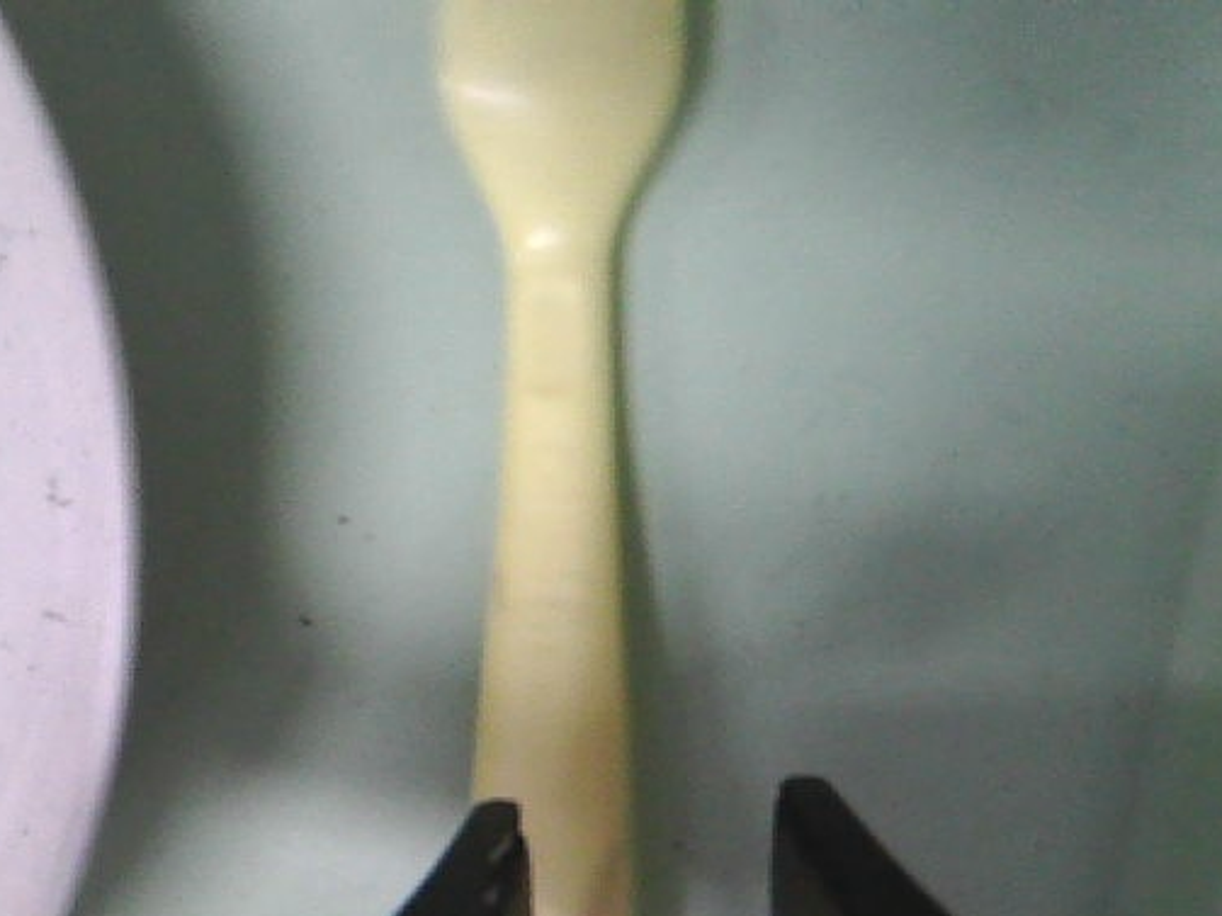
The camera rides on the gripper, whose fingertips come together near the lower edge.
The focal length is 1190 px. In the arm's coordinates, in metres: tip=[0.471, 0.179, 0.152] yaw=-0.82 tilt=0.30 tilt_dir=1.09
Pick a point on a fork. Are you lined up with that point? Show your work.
Fork: pixel (555, 557)
Where the gripper would land: (692, 799)
Error right in the picture: about -0.014 m
Error up in the picture: about 0.031 m
Picture right, in the arm's axes = (cos(yaw), sin(yaw)) = (cos(-0.82), sin(-0.82)) = (0.682, -0.731)
Picture up, in the arm's axes = (-sin(yaw), cos(yaw)) = (0.731, 0.682)
Move = error right * picture right + error up * picture up = -0.014 * (0.682, -0.731) + 0.031 * (0.731, 0.682) = (0.013, 0.031) m
New position = tip + move = (0.471, 0.179) + (0.013, 0.031) = (0.484, 0.210) m
Length of the move = sqrt(0.013^2 + 0.031^2) = 0.034 m
Lined up (within 0.02 m)? 0.034 >= 0.02, so no
